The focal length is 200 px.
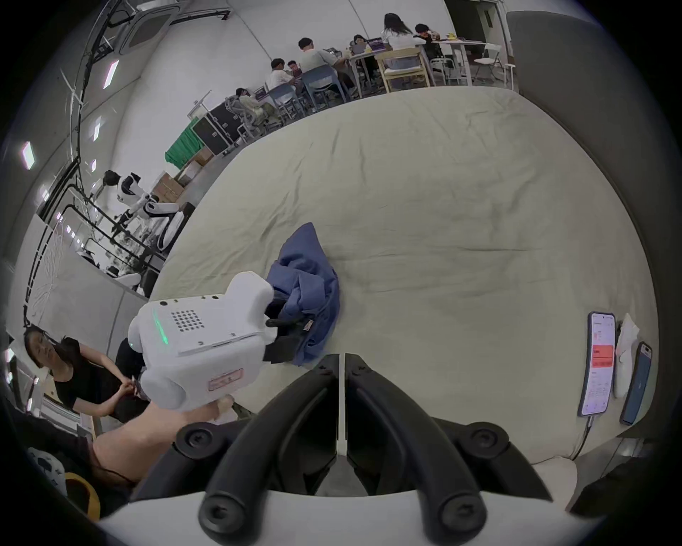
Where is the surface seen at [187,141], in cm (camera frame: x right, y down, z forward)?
(-613.3, -526.8, 536.7)

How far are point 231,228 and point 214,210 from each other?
35.3 cm

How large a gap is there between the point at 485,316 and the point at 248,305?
1.010 ft

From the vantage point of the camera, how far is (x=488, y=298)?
251mm

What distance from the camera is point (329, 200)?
0.501 m

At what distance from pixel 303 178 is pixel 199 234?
0.603 meters

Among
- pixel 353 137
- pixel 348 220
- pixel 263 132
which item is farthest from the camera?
pixel 263 132

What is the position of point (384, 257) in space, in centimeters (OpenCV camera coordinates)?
(7.9, -2.9, 35.7)

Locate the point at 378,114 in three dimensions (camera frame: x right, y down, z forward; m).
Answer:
(0.163, -0.685, 0.691)

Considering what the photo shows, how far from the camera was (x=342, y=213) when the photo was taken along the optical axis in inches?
17.94

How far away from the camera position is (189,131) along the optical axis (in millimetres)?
5047

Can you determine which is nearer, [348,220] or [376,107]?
[348,220]

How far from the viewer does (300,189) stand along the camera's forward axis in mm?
586

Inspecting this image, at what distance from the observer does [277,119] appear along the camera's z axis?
329.4 cm

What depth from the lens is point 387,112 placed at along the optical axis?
680mm

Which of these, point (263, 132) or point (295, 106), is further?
point (263, 132)

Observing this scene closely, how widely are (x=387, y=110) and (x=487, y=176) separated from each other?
0.628 m

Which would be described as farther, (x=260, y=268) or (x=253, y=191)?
(x=253, y=191)

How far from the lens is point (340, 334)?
0.324m

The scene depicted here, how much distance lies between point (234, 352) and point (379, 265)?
10.72 inches

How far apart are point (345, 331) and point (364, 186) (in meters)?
0.352

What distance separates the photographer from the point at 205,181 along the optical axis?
3905 mm

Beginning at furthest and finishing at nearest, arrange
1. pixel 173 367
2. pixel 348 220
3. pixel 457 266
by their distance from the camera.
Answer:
pixel 348 220, pixel 457 266, pixel 173 367
